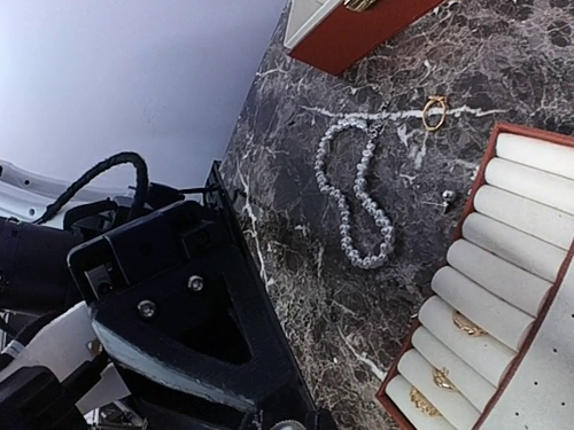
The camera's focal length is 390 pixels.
Q: For this image, determine the depth of the point at column 118, row 7. Measure in mm.
A: 583 millimeters, roughly.
Q: Please tell me the depth of the point at column 297, row 1 as seen from the camera. Measure in mm.
A: I'd say 364 millimeters.
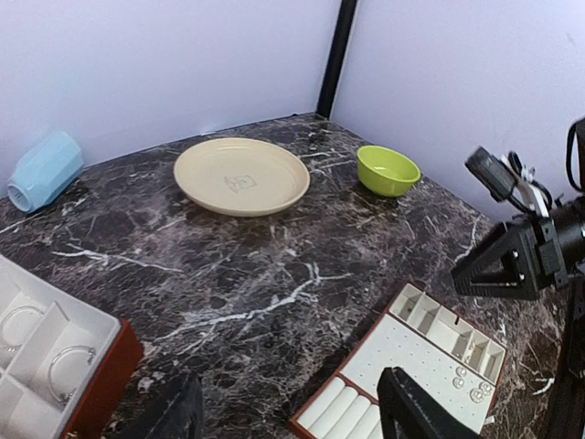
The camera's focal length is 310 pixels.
Q: For this image, determine the depth of the point at column 232, row 285. Measure in mm.
A: 326 millimeters, roughly.
Q: Please tell me the depth of the point at column 226, row 301 as seen from the camera. Measure in mm.
A: I'd say 309 millimeters.
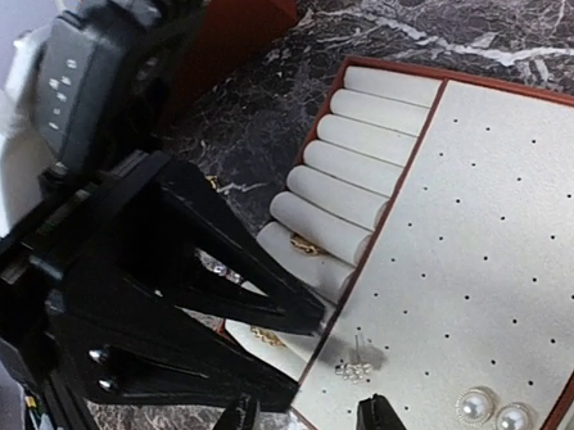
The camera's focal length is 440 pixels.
Q: For this image, determine the depth of the point at column 479, row 397. Measure in mm.
A: 121 millimeters, roughly.
Q: Please tell me the depth of the point at column 156, row 353 as seen from the camera. Measure in mm.
A: I'd say 119 millimeters.
